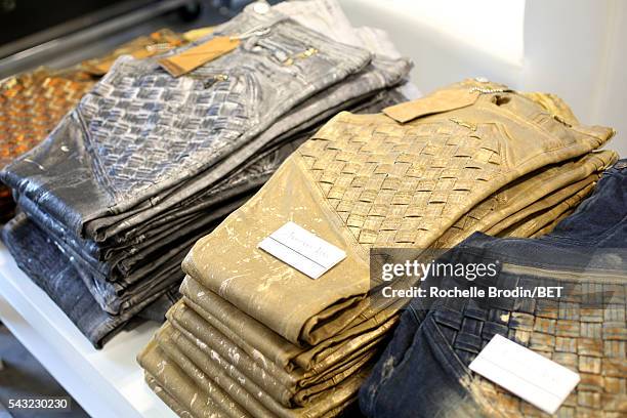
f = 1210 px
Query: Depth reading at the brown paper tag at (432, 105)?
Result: Around 1229 mm.
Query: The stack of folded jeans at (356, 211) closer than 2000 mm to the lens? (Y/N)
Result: Y
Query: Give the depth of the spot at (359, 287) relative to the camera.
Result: Looks like 1046 mm.
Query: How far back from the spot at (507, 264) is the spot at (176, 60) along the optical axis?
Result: It's 392 mm deeper.
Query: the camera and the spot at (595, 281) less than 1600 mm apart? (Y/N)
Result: Y
